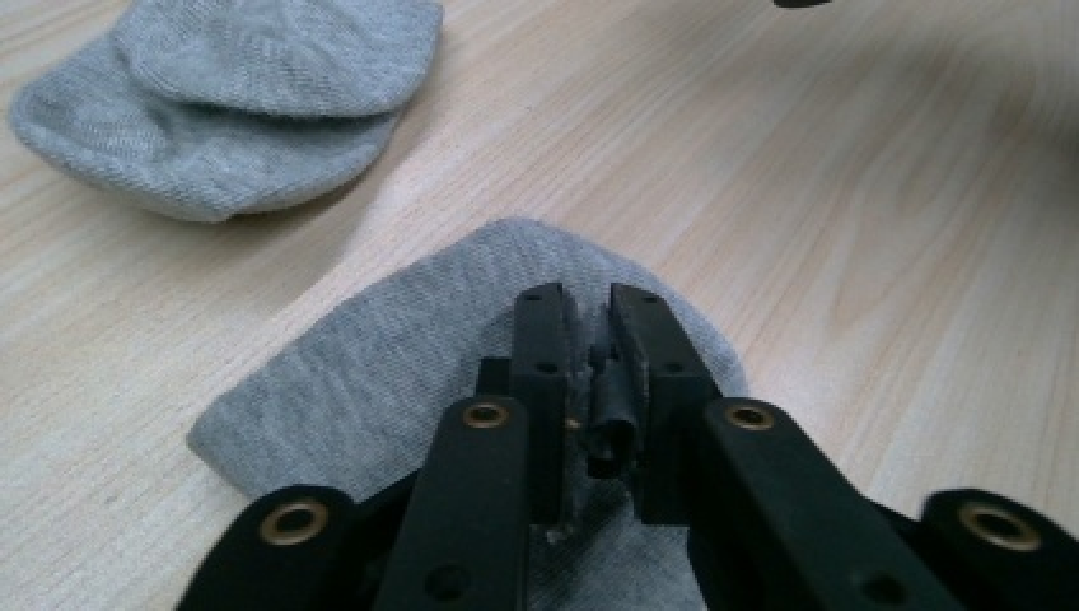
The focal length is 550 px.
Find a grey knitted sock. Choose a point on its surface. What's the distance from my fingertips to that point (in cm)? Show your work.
Where the fingertips would meet: at (586, 342), depth ≈ 11.4 cm
Grey knitted sock: at (299, 57), depth ≈ 12.7 cm
Forward = object depth - fingertip depth = 12.7 - 11.4 = 1.3 cm
Right of the fingertips ≈ -6.5 cm
Down from the fingertips ≈ -6.5 cm
Straight-line distance = √(forward² + right² + down²) = √(1.3² + (-6.5)² + (-6.5)²) = 9.3 cm
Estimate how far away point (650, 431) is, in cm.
7.3
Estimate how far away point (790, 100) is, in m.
0.173
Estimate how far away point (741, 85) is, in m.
0.173
